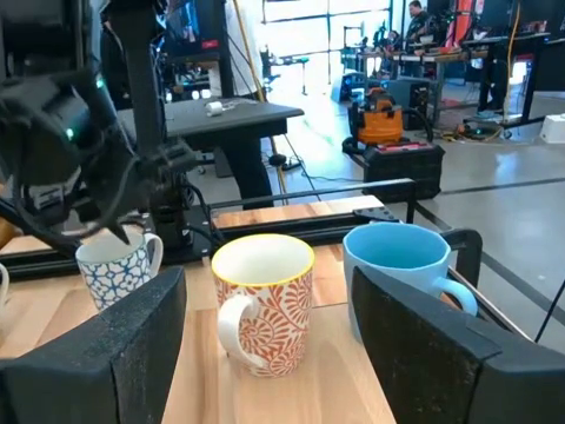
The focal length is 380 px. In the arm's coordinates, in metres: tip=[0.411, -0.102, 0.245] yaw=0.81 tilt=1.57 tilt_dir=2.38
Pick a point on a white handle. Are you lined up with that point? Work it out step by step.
White handle: at (238, 307)
Where the gripper would land if it went straight down: below the picture
Offset right in the picture ≈ -0.018 m
Offset up in the picture ≈ 0.145 m
Picture right, in the arm's axes = (cos(yaw), sin(yaw)) = (cos(0.81), sin(0.81)) = (0.689, 0.724)
Picture up, in the arm's axes = (-sin(yaw), cos(yaw)) = (-0.724, 0.689)
Move = offset right × picture right + offset up × picture up = -0.018 × (0.689, 0.724) + 0.145 × (-0.724, 0.689) = (-0.117, 0.087) m
Target = tip + move = (0.411, -0.102) + (-0.117, 0.087) = (0.294, -0.015) m
Distance to move = √((-0.117)² + 0.087²) = 0.146 m
Lined up (within 0.02 m)? 0.146 ≥ 0.02, so no
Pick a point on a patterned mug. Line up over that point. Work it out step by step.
Patterned mug: at (261, 264)
Where the gripper would land if it went straight down: below the picture
Offset right in the picture ≈ 0.004 m
Offset up in the picture ≈ 0.211 m
Picture right, in the arm's axes = (cos(yaw), sin(yaw)) = (cos(0.81), sin(0.81)) = (0.689, 0.724)
Picture up, in the arm's axes = (-sin(yaw), cos(yaw)) = (-0.724, 0.689)
Move = offset right × picture right + offset up × picture up = 0.004 × (0.689, 0.724) + 0.211 × (-0.724, 0.689) = (-0.150, 0.148) m
Target = tip + move = (0.411, -0.102) + (-0.150, 0.148) = (0.261, 0.046) m
Distance to move = √((-0.150)² + 0.148²) = 0.211 m
Lined up already (within 0.02 m)? 0.211 ≥ 0.02, so no
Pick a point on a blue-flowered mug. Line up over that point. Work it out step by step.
Blue-flowered mug: at (118, 265)
Where the gripper would land if it went straight down: below the picture
Offset right in the picture ≈ -0.161 m
Offset up in the picture ≈ 0.297 m
Picture right, in the arm's axes = (cos(yaw), sin(yaw)) = (cos(0.81), sin(0.81)) = (0.689, 0.724)
Picture up, in the arm's axes = (-sin(yaw), cos(yaw)) = (-0.724, 0.689)
Move = offset right × picture right + offset up × picture up = -0.161 × (0.689, 0.724) + 0.297 × (-0.724, 0.689) = (-0.326, 0.088) m
Target = tip + move = (0.411, -0.102) + (-0.326, 0.088) = (0.085, -0.014) m
Distance to move = √((-0.326)² + 0.088²) = 0.338 m
Lined up already (within 0.02 m)? 0.338 ≥ 0.02, so no
